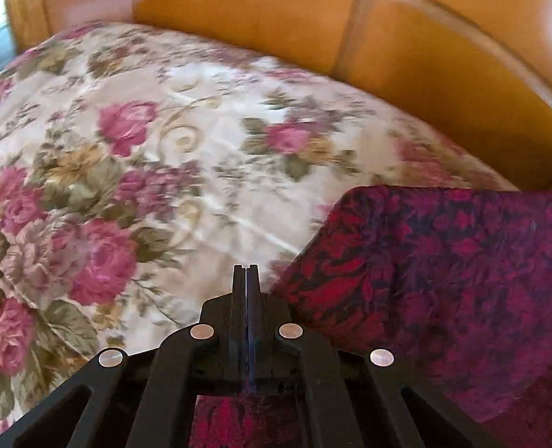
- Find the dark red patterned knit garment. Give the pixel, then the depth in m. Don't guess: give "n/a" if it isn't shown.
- (458, 279), 0.178 m
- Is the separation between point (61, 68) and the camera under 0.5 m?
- Yes.
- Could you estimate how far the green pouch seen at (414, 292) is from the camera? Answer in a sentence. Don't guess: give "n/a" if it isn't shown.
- n/a
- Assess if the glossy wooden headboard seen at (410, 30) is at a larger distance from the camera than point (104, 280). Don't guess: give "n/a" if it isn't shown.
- Yes.
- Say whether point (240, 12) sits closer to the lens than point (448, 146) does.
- No.
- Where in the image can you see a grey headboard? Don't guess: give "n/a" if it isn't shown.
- n/a
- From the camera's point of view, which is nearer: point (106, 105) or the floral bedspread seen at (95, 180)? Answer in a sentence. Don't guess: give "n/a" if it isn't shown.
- Of point (106, 105) and the floral bedspread seen at (95, 180), the camera is closer to the floral bedspread seen at (95, 180).
